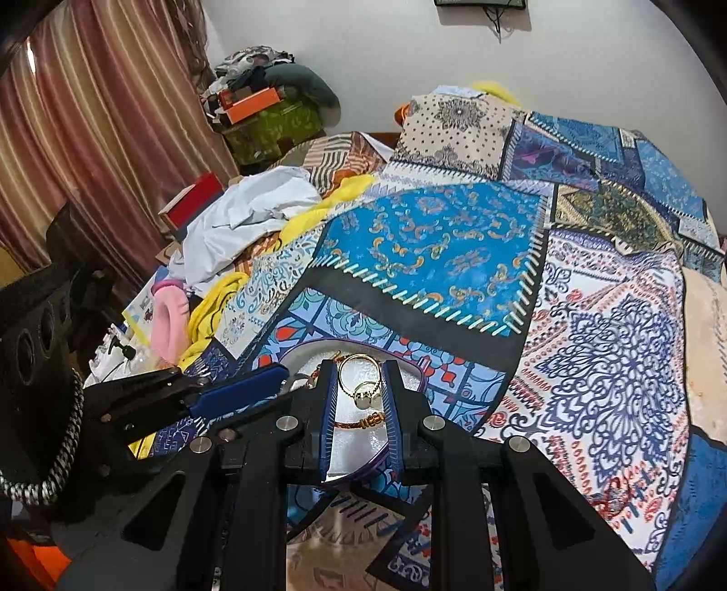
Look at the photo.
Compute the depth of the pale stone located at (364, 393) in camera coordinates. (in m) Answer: approx. 0.172 meters
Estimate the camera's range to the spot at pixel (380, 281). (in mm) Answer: approx. 250 millimeters
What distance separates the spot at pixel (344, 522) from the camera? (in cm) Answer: approx. 12.3 centimeters
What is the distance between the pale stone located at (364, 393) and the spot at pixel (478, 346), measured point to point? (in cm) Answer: approx. 9.4 centimeters
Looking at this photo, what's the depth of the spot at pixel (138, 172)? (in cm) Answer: approx. 114.8 centimeters
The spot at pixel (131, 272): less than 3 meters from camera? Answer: yes
